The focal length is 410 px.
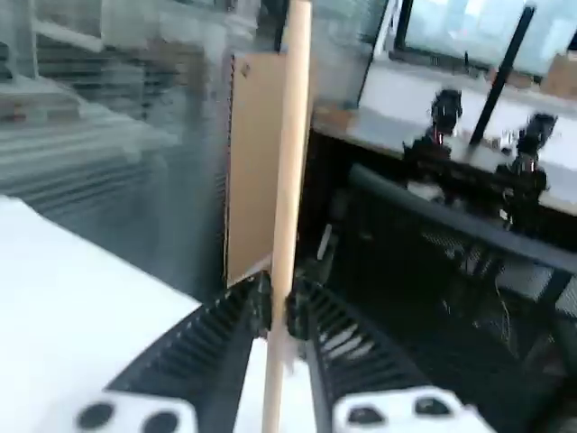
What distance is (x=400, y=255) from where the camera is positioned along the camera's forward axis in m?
0.58

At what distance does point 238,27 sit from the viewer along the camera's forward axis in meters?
1.07

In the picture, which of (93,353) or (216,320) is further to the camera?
(93,353)

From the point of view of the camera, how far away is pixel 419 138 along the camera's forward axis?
3.664 ft

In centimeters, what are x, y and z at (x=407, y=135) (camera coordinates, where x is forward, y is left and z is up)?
(167.3, -45.4, 33.3)

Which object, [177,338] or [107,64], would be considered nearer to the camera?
[177,338]

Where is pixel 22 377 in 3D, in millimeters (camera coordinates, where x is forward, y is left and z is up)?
(369, 250, -146)

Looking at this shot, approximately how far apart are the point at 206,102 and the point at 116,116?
0.26 metres

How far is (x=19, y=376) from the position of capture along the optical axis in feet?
1.21

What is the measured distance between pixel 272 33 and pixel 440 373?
3.269 feet

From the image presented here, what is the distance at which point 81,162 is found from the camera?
0.81m

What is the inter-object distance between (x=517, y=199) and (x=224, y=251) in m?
0.81

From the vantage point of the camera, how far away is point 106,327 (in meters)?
0.44

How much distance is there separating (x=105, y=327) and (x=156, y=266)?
25.89 inches

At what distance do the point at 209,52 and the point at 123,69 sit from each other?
0.806ft

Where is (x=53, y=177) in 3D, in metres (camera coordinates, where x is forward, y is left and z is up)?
(0.767, 0.458, 0.074)

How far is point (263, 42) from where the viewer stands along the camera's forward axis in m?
1.17

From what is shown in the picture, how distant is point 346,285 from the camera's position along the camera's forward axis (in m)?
0.68

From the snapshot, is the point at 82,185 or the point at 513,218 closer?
the point at 82,185

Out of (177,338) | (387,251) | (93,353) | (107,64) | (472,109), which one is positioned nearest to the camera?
(177,338)

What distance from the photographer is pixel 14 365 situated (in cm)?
37.7

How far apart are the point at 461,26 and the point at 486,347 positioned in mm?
1746

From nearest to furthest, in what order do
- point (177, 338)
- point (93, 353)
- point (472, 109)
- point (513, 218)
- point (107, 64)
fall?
1. point (177, 338)
2. point (93, 353)
3. point (107, 64)
4. point (513, 218)
5. point (472, 109)
